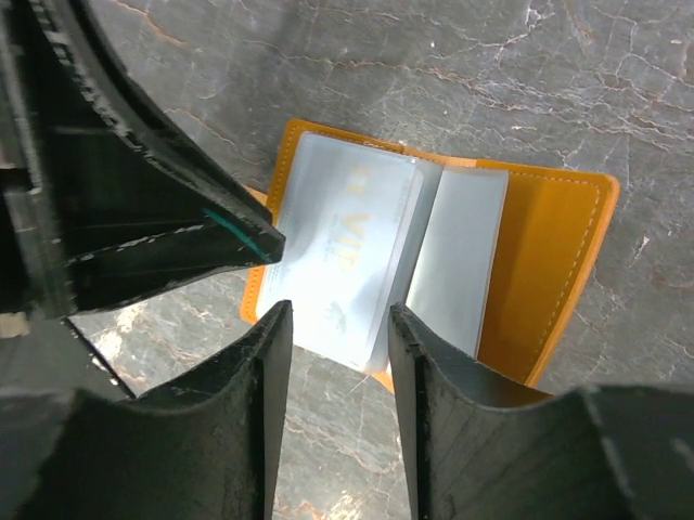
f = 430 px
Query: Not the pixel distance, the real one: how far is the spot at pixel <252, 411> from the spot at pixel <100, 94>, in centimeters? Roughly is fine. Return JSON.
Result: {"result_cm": 9}
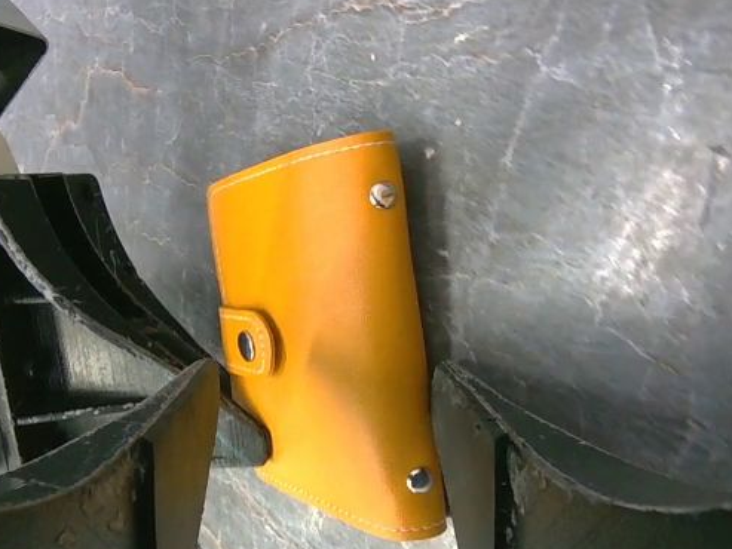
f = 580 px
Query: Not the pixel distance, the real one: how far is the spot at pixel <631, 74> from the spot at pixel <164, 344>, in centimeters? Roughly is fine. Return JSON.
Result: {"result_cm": 16}
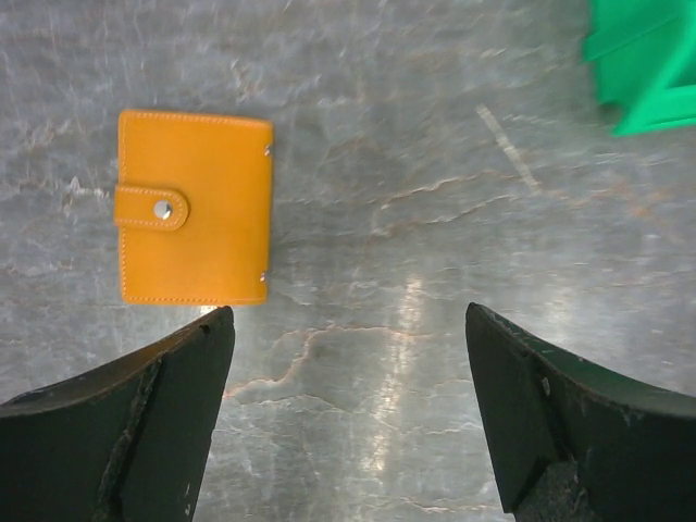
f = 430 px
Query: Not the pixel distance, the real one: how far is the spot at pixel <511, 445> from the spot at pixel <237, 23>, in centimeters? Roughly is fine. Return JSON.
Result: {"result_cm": 25}
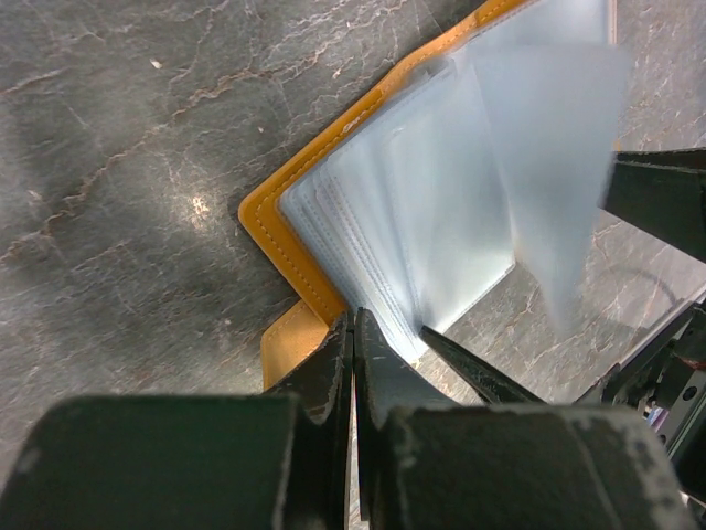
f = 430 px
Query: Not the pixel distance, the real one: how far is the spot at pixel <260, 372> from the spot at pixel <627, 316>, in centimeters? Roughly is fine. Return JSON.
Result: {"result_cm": 32}
